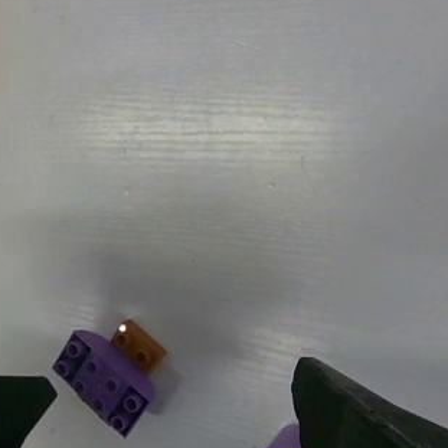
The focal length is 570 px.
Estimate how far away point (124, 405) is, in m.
0.33
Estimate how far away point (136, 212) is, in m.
0.34
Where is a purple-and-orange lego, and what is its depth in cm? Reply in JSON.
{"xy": [97, 369], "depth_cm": 33.3}
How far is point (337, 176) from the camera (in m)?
0.28
